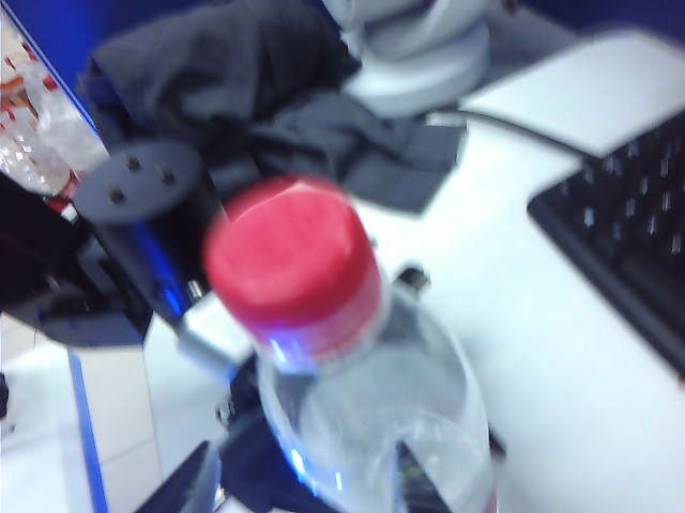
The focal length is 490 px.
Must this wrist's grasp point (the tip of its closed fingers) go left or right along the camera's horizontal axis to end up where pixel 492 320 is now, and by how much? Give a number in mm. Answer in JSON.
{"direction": "right", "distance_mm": 104}

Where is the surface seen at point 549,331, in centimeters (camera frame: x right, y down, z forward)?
(12.7, 4.8, 30.8)

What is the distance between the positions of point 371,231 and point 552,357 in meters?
0.166

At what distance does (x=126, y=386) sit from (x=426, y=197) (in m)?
0.279

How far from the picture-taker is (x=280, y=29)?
0.465 m

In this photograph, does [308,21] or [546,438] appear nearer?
[546,438]

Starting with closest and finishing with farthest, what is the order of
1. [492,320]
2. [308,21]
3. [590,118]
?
[492,320] < [590,118] < [308,21]

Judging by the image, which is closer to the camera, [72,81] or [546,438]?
[546,438]

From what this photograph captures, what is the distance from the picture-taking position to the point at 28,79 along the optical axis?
0.993 meters

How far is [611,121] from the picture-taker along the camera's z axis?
1.360 feet

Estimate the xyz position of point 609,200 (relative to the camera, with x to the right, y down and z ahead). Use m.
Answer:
(0.177, -0.037, 0.333)

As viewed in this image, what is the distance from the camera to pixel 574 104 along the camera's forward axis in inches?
17.31

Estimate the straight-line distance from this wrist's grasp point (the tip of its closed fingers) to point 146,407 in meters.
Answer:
0.308

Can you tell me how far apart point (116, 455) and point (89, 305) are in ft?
0.445

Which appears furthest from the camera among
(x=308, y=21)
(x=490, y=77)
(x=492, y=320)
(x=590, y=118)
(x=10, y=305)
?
(x=490, y=77)

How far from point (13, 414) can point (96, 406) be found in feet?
0.259

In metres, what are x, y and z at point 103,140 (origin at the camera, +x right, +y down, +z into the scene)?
(-0.233, -0.109, 0.464)

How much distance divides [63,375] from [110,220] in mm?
255

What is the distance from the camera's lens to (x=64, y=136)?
0.957 metres

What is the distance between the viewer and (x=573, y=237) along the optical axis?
1.084 feet

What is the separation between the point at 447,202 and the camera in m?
0.396

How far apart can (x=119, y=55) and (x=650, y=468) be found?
47.3cm

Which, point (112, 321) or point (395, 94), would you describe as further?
point (395, 94)

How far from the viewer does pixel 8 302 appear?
265mm

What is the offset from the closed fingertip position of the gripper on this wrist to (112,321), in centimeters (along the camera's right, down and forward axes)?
(-12.3, 0.0, 17.7)

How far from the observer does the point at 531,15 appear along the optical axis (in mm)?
658

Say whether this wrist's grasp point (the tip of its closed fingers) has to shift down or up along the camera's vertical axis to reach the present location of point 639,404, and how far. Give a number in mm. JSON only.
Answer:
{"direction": "down", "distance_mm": 45}
